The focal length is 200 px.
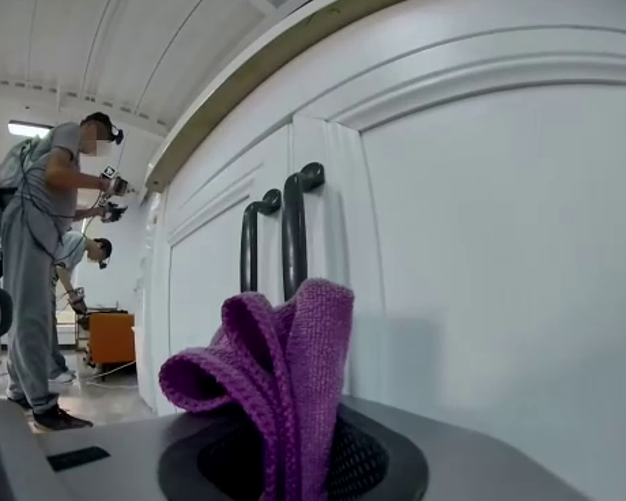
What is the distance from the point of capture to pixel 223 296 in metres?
0.168

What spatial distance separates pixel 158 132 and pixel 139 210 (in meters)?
1.864

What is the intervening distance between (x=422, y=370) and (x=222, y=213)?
0.684 feet

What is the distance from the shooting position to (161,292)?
0.270 m

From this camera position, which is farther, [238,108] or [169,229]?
[169,229]

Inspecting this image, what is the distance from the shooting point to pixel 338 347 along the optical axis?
0.217ft

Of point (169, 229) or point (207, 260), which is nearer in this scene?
point (207, 260)

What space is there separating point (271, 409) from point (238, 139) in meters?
0.234

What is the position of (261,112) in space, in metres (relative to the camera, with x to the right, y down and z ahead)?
(-0.048, -0.138, 0.187)

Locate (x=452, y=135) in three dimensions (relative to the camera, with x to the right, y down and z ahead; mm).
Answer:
(70, -60, 90)

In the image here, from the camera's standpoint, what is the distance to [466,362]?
2.62 inches

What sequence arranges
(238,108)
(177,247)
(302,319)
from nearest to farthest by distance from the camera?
(302,319) < (238,108) < (177,247)

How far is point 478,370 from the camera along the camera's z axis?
6.3 cm

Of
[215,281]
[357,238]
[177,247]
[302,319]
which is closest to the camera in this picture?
[302,319]

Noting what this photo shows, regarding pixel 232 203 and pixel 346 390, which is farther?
pixel 232 203

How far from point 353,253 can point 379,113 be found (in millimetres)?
87

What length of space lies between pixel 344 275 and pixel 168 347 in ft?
0.933

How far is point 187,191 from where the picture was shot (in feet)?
0.871

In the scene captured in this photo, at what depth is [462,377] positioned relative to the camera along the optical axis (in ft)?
0.214

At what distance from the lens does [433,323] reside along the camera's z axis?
0.258 ft

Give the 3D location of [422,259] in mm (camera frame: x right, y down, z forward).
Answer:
(49, 3, 88)

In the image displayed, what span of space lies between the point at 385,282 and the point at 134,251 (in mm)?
4416

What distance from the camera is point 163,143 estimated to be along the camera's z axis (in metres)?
0.290
